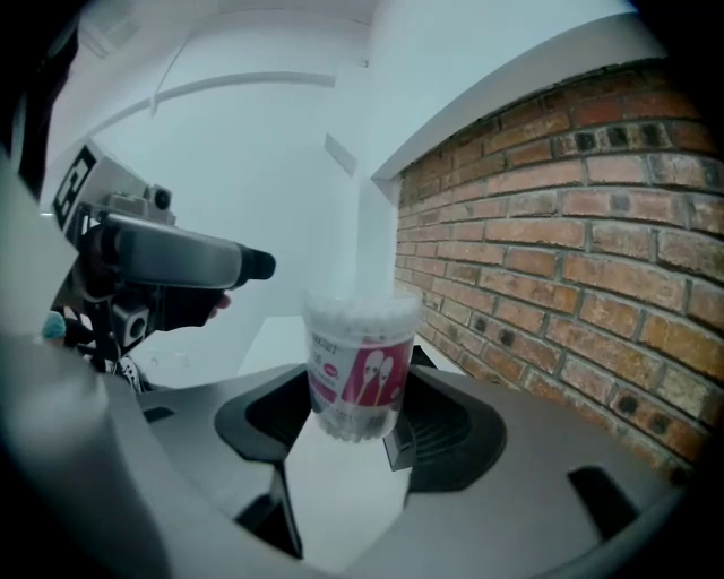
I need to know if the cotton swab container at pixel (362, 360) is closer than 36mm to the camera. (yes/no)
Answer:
No.
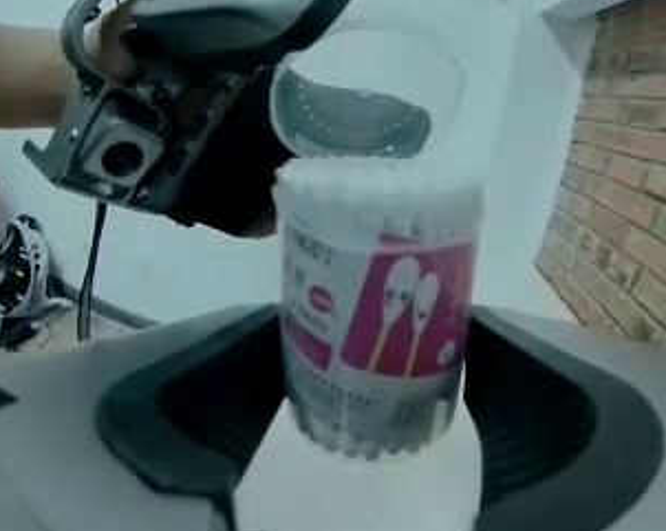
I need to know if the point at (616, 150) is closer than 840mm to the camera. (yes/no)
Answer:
Yes.
